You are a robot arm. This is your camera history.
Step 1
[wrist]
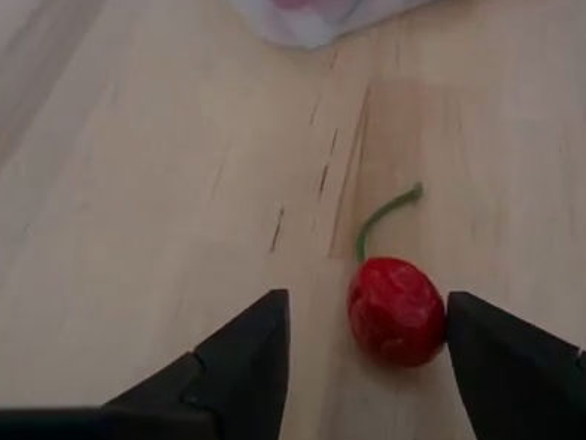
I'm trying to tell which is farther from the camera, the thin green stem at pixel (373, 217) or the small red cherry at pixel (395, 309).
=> The thin green stem.
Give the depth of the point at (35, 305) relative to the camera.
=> Approximately 0.134 metres.
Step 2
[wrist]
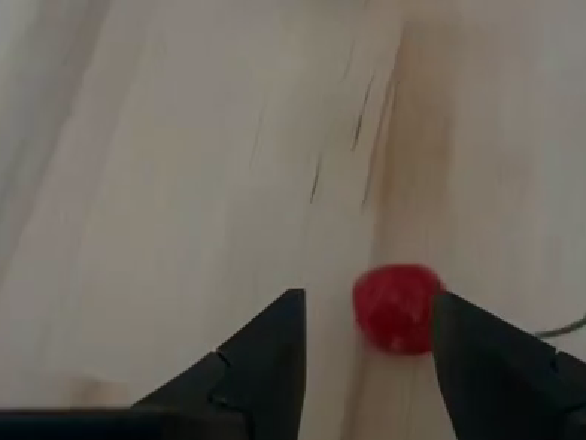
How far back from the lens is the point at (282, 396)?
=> Approximately 0.079 metres.
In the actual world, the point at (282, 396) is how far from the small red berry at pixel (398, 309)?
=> Approximately 0.060 metres.
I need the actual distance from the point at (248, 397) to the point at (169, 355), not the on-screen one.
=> Approximately 0.090 metres.
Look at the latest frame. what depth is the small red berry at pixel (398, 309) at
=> Approximately 0.130 metres.
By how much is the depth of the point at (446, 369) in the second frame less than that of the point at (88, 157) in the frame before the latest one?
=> 0.070 metres.
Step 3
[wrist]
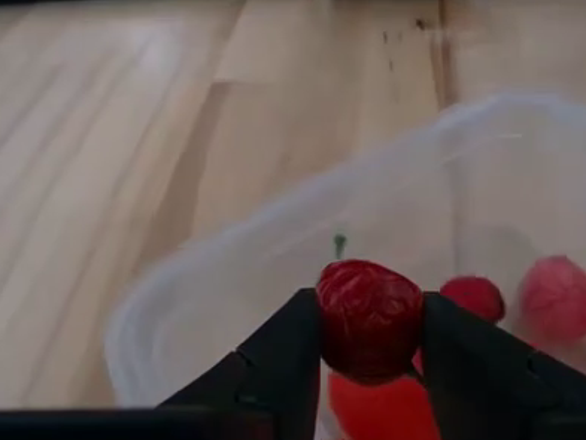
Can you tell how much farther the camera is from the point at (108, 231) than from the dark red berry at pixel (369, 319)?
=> Approximately 0.144 metres.
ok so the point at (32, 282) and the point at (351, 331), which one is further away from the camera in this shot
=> The point at (32, 282).
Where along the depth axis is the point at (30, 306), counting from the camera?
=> Approximately 0.216 metres.
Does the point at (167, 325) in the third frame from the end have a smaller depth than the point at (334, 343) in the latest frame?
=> No.
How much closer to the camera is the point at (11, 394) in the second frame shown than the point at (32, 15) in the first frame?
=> 0.056 metres.
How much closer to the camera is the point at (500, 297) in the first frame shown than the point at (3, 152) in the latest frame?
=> 0.166 metres.
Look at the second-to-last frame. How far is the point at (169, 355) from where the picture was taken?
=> Approximately 0.145 metres.
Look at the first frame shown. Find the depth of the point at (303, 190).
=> Approximately 0.150 metres.
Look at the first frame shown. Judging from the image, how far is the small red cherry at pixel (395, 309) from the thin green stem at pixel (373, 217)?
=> Approximately 0.044 metres.
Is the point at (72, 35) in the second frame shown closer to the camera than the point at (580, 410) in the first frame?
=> No.
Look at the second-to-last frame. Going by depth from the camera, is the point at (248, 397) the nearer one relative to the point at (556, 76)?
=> Yes.
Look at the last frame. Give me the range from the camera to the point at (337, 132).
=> Approximately 0.257 metres.
